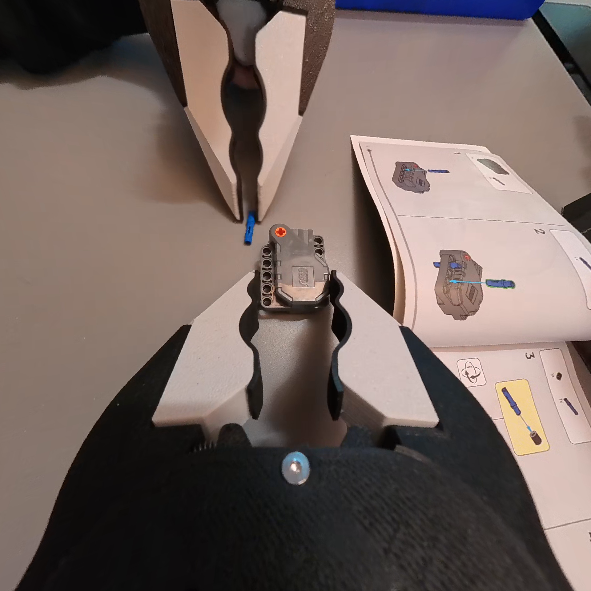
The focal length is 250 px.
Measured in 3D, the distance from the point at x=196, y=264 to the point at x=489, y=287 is 17.0 centimetres.
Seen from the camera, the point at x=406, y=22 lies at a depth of 27.1 centimetres.
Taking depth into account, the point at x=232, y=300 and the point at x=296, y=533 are 7.9 centimetres apart.
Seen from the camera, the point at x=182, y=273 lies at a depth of 15.5 centimetres.
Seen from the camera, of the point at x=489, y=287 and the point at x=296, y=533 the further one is the point at x=489, y=287.
